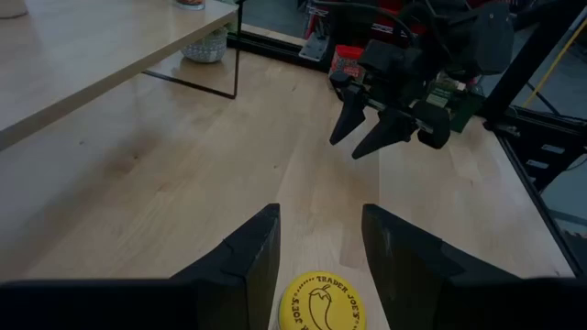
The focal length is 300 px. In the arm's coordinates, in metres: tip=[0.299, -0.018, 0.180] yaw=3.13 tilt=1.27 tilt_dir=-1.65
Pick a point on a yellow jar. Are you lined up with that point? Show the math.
Yellow jar: pixel (321, 306)
Going straight down, the gripper lands at: (281, 318)
Offset right in the picture ≈ 0.021 m
Offset up in the picture ≈ 0.007 m
Picture right, in the arm's axes = (cos(yaw), sin(yaw)) = (cos(3.13), sin(3.13)) = (-1.000, 0.012)
Picture up, in the arm's axes = (-sin(yaw), cos(yaw)) = (-0.012, -1.000)
Move = offset right × picture right + offset up × picture up = 0.021 × (-1.000, 0.012) + 0.007 × (-0.012, -1.000) = (-0.021, -0.007) m
New position = tip + move = (0.299, -0.018) + (-0.021, -0.007) = (0.278, -0.025) m
Length of the move = √((-0.021)² + (-0.007)²) = 0.022 m
Lined up (within 0.02 m)? 0.022 ≥ 0.02, so no
